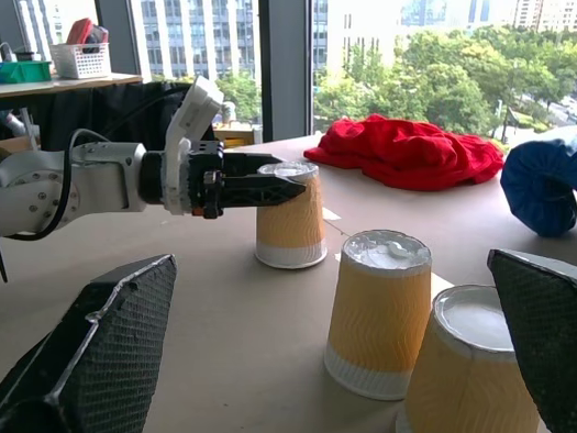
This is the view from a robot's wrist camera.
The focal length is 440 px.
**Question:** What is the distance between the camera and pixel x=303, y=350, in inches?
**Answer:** Roughly 11.9 inches.

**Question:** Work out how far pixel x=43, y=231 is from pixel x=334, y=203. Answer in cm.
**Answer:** Looks like 32.1 centimeters.

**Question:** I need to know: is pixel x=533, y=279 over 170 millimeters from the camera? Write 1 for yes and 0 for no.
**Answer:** 0

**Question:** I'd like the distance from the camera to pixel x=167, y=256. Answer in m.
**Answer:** Roughly 0.098 meters.

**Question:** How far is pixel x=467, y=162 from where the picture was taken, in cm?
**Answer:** 59.1 centimeters from the camera.

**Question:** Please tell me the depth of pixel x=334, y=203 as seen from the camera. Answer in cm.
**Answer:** Roughly 54.4 centimeters.

